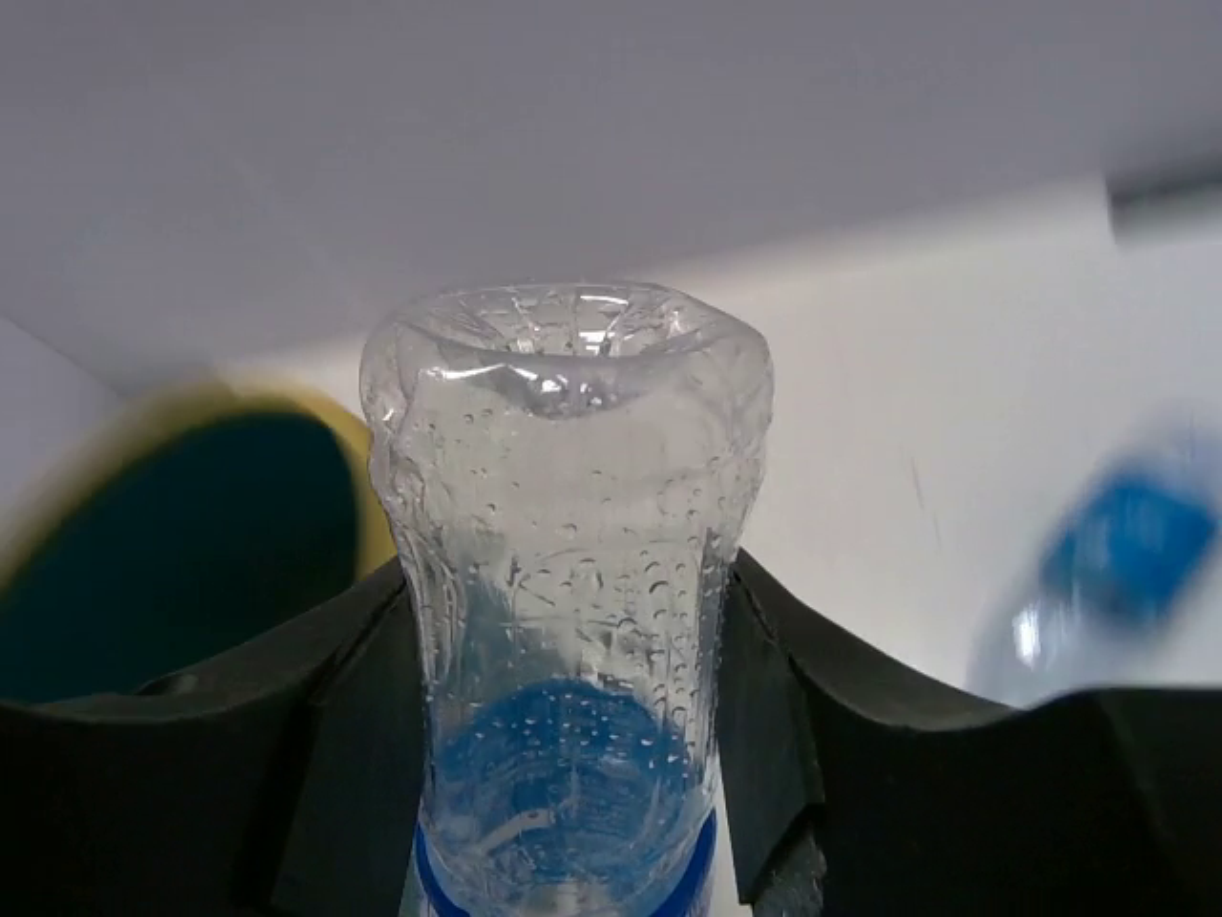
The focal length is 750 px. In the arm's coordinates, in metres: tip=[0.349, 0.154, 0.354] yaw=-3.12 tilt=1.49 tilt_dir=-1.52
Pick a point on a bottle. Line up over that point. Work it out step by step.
Bottle: at (1121, 562)
Spot straight below the gripper: (821, 822)
Gap right in the image ≈ 0.171 m
Gap up in the image ≈ 0.099 m
Image right, in the arm's axes = (cos(yaw), sin(yaw)) = (cos(-3.12), sin(-3.12)) = (-1.000, -0.022)
Image up, in the arm's axes = (-sin(yaw), cos(yaw)) = (0.022, -1.000)
Move = gap right · image right + gap up · image up = 0.171 · (-1.000, -0.022) + 0.099 · (0.022, -1.000) = (-0.169, -0.103) m
Goal = tip + move = (0.349, 0.154) + (-0.169, -0.103) = (0.180, 0.051) m
Length of the move = √((-0.169)² + (-0.103)²) = 0.198 m
Already lined up (within 0.02 m)? 0.198 ≥ 0.02, so no
